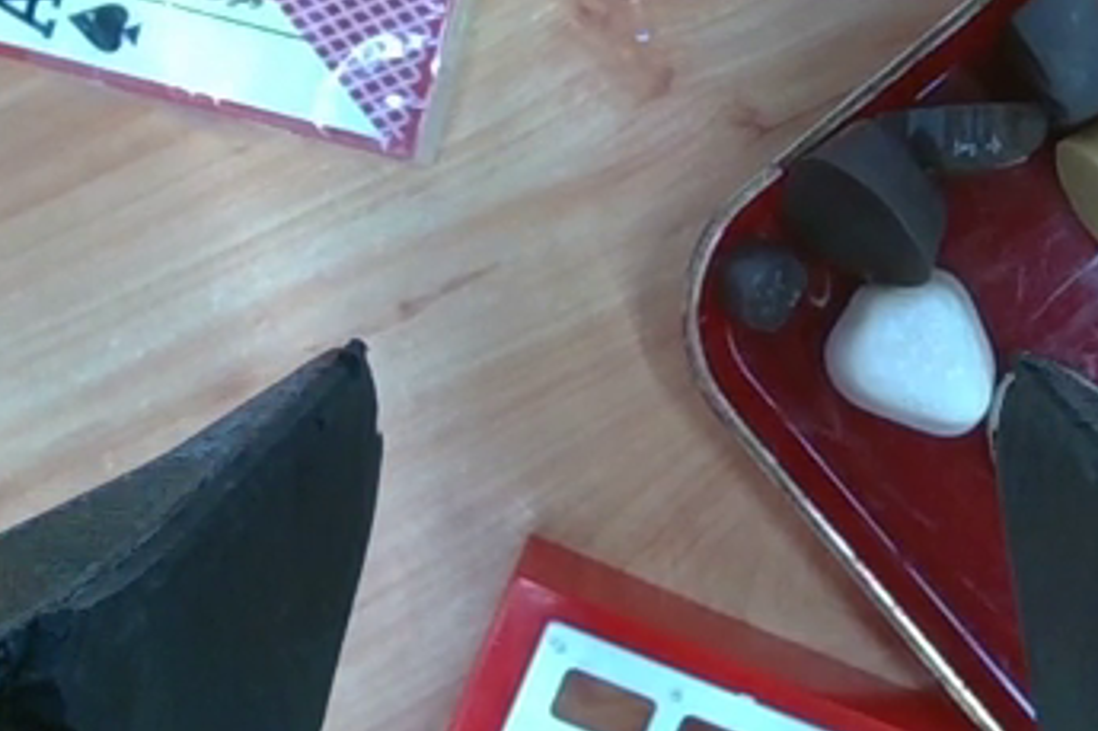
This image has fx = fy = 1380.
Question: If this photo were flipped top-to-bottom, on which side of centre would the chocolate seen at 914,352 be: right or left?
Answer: Right

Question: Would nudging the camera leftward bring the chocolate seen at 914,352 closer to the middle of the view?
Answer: No

